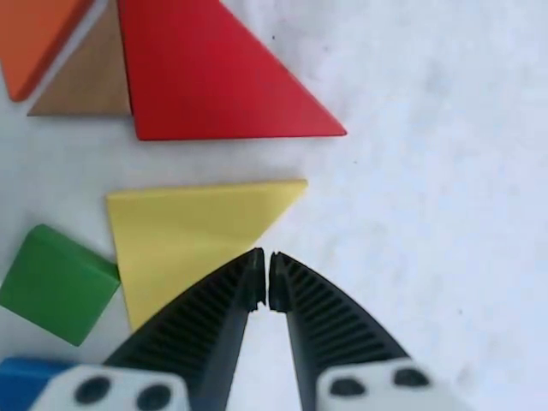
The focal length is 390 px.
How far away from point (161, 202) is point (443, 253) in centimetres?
10.0

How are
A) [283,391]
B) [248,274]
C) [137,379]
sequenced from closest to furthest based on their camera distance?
[137,379] < [248,274] < [283,391]

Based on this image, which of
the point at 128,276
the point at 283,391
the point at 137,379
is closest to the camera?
the point at 137,379

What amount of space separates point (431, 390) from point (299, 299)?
0.132ft

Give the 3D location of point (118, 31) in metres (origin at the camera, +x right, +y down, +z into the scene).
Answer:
(-0.047, -0.050, 0.112)

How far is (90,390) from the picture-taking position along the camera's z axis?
7.3 cm

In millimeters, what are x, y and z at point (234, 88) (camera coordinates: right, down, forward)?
(-15, -35, 116)

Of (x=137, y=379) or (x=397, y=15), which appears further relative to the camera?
(x=397, y=15)

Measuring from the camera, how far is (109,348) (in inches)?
6.06

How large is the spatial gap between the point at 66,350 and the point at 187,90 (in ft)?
0.378

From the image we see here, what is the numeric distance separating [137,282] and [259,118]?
7.3 cm

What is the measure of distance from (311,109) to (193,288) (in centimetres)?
6.3

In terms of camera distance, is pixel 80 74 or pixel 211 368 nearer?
pixel 211 368

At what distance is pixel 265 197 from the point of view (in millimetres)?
126

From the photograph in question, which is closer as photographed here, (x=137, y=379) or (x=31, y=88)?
(x=137, y=379)

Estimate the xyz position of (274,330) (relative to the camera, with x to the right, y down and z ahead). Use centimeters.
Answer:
(-0.3, 4.8, 15.0)

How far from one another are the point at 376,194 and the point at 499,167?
0.041 m

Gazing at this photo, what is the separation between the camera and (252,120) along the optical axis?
4.69 inches

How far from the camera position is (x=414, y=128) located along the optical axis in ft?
0.412

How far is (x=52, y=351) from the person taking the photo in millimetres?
154

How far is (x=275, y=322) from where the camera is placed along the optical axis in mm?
149

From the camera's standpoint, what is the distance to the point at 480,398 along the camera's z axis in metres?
0.157

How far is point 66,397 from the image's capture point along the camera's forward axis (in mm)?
70
